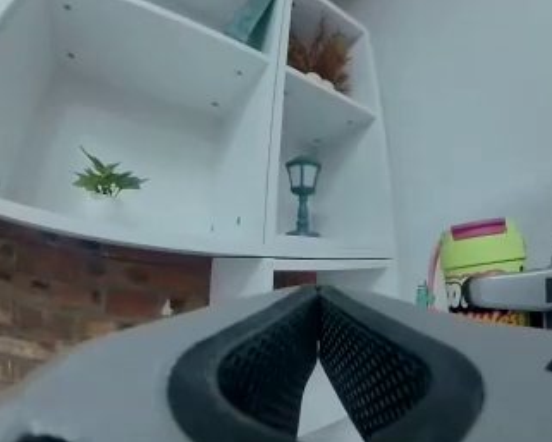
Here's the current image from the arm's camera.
The distance from the camera to the spot at (x=336, y=263) comes out to 16 in.
When the spot at (x=449, y=164) and the spot at (x=212, y=355) are compared by distance to the camera, the closer is the spot at (x=212, y=355).
Looking through the camera, the spot at (x=379, y=74) is about 31 in away.
